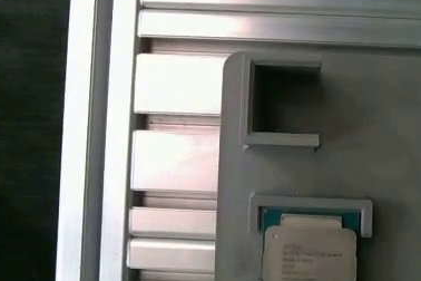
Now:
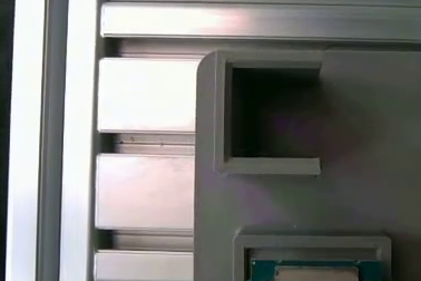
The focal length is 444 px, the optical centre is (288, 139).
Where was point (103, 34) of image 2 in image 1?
[139, 34]
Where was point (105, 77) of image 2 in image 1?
[141, 69]
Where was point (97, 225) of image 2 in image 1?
[132, 187]
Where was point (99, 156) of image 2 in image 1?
[135, 132]
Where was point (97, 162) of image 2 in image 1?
[133, 137]
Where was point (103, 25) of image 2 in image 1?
[140, 27]
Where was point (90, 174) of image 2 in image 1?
[128, 146]
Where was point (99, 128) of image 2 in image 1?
[135, 110]
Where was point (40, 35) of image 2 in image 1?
[90, 34]
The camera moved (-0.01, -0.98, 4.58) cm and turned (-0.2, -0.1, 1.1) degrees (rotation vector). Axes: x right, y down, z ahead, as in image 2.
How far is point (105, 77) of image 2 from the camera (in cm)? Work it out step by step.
Match in image 1: (141, 69)
Lens distortion: small
With the camera's turn undone = (141, 69) rotated by (0.2, 0.1, -1.1) degrees = (140, 70)
Disparity in x = 140 - 105 = 35 px
Pixels from centre = 140 - 288 = -148 px
Depth = (focal length × move right - pixels from centre × move ahead) / disparity = (444 × (-0.01) - (-148) × 4.58) / 35 = (-4.44 - (-677.84)) / 35 = 673.4 / 35 = 19.2 cm
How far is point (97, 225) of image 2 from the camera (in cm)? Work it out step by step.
Match in image 1: (132, 187)
Lens distortion: small
With the camera's turn undone = (132, 187) rotated by (0.2, 0.1, -1.1) degrees = (134, 188)
Disparity in x = 134 - 97 = 37 px
Pixels from centre = 134 - 288 = -154 px
Depth = (focal length × move right - pixels from centre × move ahead) / disparity = (444 × (-0.01) - (-154) × 4.58) / 37 = (-4.44 - (-705.32)) / 37 = 700.88 / 37 = 18.9 cm
